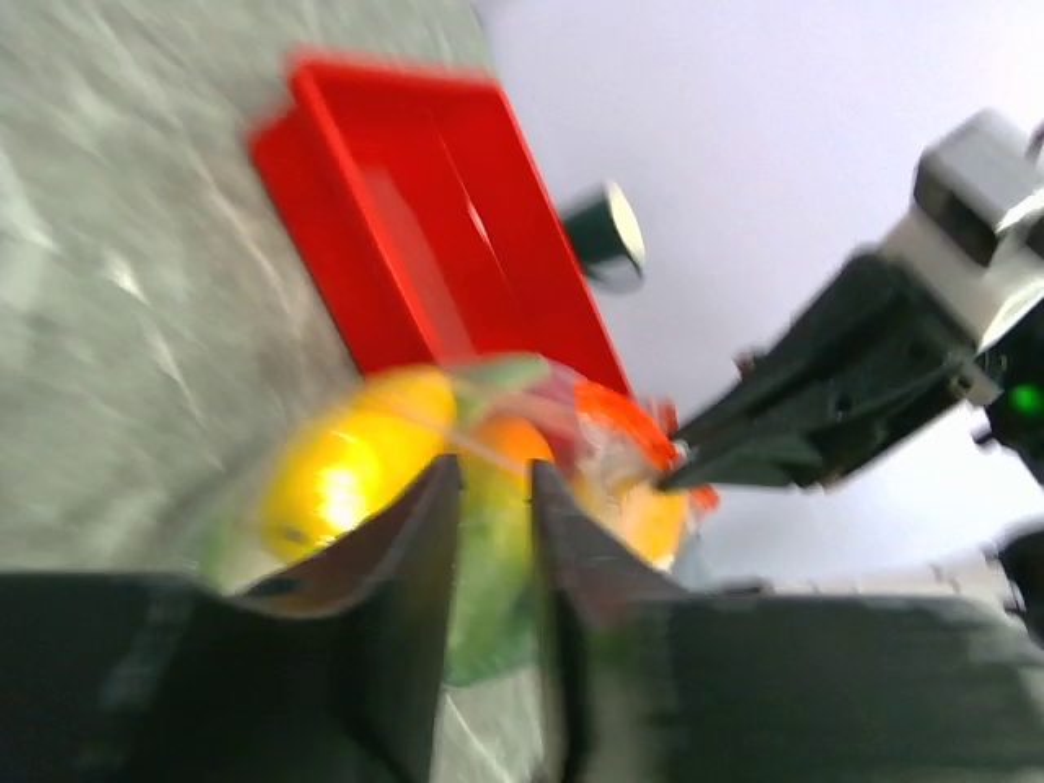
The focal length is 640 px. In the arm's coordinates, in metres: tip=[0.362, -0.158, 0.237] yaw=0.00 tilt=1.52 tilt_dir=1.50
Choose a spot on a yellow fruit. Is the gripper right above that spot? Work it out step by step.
Yellow fruit: pixel (353, 460)
Where the gripper would land: (63, 613)
Error right in the picture ≈ 0.035 m
Error up in the picture ≈ 0.049 m
Picture right, in the arm's axes = (cos(yaw), sin(yaw)) = (cos(0.00), sin(0.00)) = (1.000, 0.000)
Picture up, in the arm's axes = (-sin(yaw), cos(yaw)) = (0.000, 1.000)
Move = error right × picture right + error up × picture up = 0.035 × (1.000, 0.000) + 0.049 × (0.000, 1.000) = (0.035, 0.049) m
Goal = tip + move = (0.362, -0.158) + (0.035, 0.049) = (0.397, -0.109) m
Distance to move = √(0.035² + 0.049²) = 0.060 m
Lined up (within 0.02 m)? 0.060 ≥ 0.02, so no
